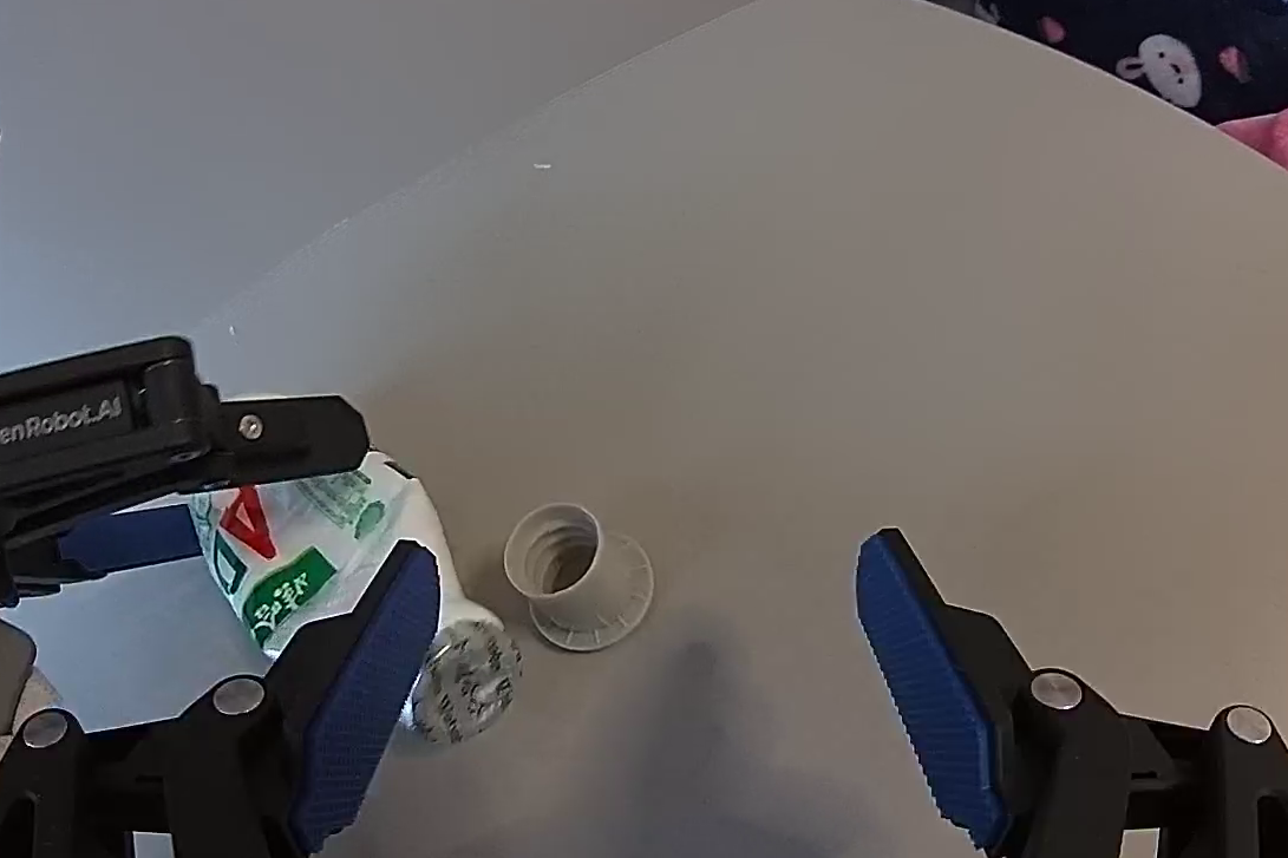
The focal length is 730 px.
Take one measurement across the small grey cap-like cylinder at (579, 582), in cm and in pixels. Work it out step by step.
Physical size ≈ 3.6 cm
Opposite edges: (510, 537), (638, 621)
Size in pixels = √((638 − 510)² + (621 − 537)²) = 153 px
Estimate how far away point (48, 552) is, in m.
0.158
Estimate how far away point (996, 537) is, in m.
0.151
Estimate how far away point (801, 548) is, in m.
0.166
